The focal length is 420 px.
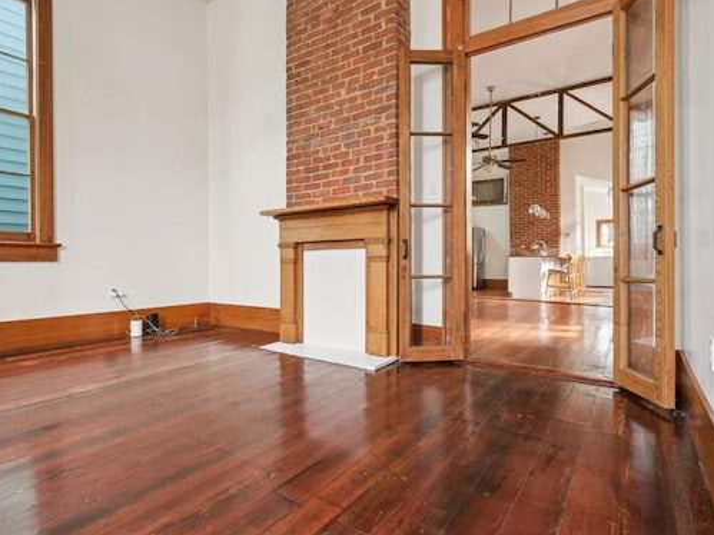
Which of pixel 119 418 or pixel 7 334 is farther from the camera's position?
pixel 7 334

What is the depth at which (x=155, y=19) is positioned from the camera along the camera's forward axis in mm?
4111

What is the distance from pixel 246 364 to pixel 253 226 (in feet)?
5.88

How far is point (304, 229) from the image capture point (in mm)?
3447

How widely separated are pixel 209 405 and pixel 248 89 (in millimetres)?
3407

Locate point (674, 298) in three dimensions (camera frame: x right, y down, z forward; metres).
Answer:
(1.52, 0.15, 2.11)

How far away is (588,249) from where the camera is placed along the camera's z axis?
11.0m

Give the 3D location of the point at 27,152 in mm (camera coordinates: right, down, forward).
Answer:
(-2698, -943, 3276)

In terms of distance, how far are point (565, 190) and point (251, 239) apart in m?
8.59

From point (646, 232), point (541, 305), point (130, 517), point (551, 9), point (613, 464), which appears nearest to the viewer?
point (130, 517)

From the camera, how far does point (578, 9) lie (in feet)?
8.82

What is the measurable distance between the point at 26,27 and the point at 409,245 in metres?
3.57

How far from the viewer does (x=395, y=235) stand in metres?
3.04

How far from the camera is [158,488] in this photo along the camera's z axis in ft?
4.27

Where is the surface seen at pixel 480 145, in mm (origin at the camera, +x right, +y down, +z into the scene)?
(2883, -2904, 10171)

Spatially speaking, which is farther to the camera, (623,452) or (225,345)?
(225,345)

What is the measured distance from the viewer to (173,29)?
14.1ft

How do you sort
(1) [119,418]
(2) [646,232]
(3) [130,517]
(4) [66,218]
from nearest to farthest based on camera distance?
1. (3) [130,517]
2. (1) [119,418]
3. (2) [646,232]
4. (4) [66,218]

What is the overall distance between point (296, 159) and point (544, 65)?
534 centimetres

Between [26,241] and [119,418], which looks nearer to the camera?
[119,418]

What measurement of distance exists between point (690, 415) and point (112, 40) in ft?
16.3

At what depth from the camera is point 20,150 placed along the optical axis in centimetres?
324

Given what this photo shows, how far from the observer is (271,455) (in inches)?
60.6
